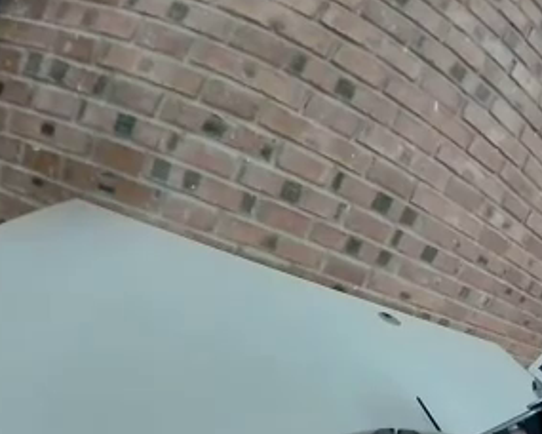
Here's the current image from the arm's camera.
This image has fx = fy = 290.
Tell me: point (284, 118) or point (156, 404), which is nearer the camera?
Point (156, 404)
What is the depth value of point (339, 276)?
About 0.662 meters
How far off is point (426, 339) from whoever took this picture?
About 0.545 meters
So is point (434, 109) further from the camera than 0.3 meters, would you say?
Yes
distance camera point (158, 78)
About 0.593 meters
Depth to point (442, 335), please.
About 0.591 meters
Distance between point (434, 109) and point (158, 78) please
About 0.568 meters
